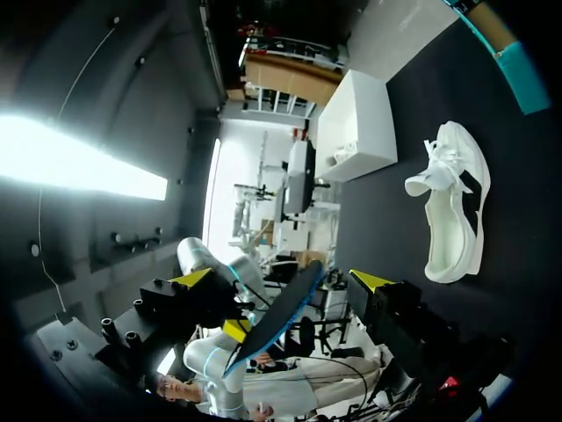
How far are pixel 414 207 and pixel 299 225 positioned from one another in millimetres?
4043

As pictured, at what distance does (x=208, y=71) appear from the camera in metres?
3.279

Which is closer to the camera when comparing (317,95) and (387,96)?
(387,96)

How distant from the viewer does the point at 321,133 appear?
79.0cm

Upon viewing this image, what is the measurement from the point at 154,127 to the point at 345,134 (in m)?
3.504

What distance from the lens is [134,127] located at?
6.725 feet

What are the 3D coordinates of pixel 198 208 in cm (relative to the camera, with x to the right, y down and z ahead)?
(-232.4, 3.9, 481.3)

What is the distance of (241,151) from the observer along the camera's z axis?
16.544 ft

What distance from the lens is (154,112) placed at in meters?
2.481

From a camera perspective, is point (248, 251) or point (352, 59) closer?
point (248, 251)

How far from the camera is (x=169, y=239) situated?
3.884 m

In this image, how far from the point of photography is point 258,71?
276.3 centimetres

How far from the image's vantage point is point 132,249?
2199 millimetres

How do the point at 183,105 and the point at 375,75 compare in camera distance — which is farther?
the point at 183,105

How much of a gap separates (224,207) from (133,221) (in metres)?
2.662

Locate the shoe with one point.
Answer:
[452, 207]

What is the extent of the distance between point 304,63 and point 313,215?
2.997 metres

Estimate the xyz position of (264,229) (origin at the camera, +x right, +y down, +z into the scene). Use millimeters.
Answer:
(-423, 532, 4380)
